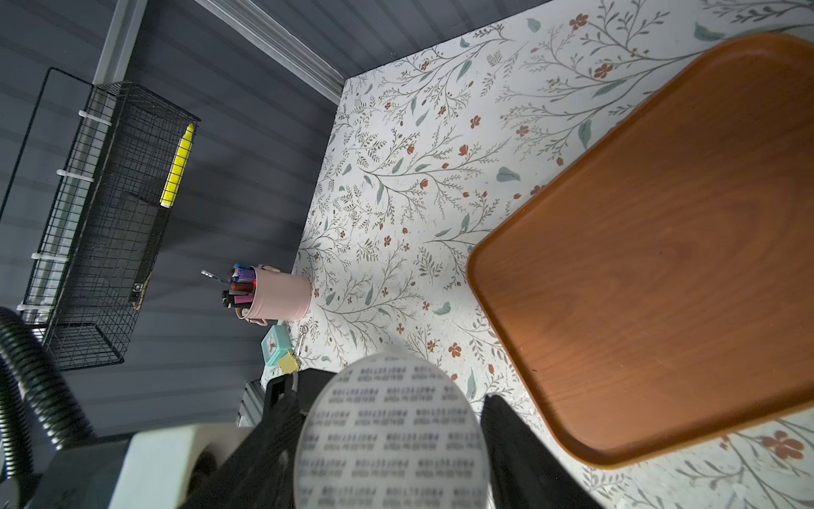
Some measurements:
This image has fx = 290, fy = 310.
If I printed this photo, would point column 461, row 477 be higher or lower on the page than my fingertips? lower
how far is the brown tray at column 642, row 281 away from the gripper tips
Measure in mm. 260 mm
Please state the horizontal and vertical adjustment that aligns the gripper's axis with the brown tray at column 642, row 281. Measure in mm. right 211 mm; down 43 mm
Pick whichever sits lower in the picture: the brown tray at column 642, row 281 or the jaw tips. the jaw tips
